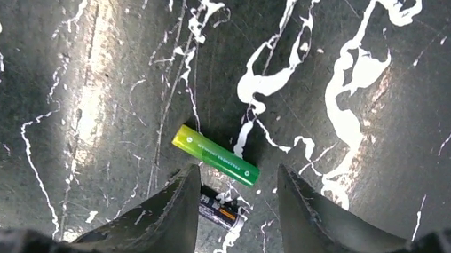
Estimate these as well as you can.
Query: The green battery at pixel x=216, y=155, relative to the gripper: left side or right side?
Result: Left.
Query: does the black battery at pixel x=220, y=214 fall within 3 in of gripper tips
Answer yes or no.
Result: Yes.
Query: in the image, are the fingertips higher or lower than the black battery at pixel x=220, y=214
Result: Higher.
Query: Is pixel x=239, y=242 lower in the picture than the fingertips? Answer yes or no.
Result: Yes.
